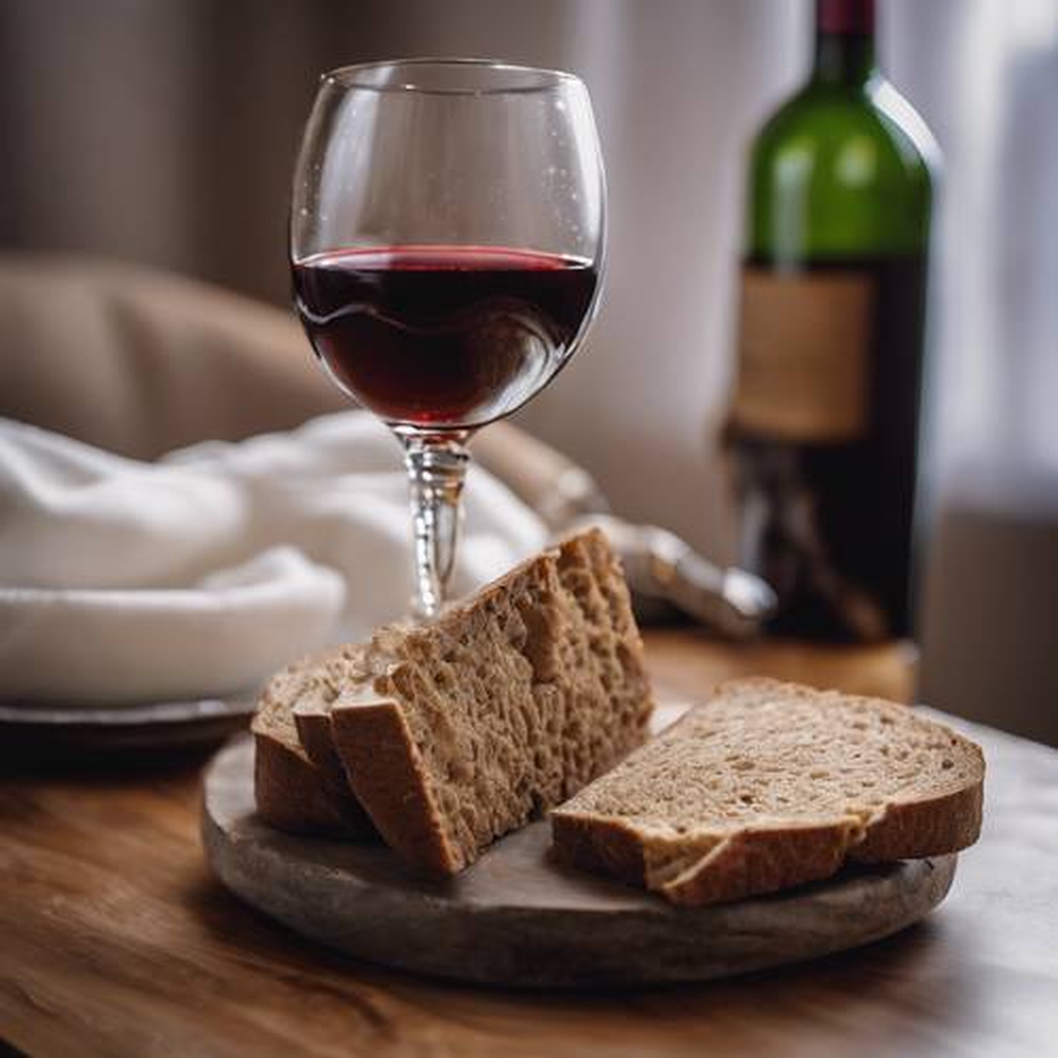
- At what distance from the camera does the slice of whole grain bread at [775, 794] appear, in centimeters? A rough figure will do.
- That's 73 cm.
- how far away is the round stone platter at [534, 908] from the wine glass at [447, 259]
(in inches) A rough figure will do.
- Best guess: 7 in.
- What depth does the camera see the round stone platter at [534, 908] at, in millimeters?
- 679 mm.
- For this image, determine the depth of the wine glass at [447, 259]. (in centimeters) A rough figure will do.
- 75 cm or so.
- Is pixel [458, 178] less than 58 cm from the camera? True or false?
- False.
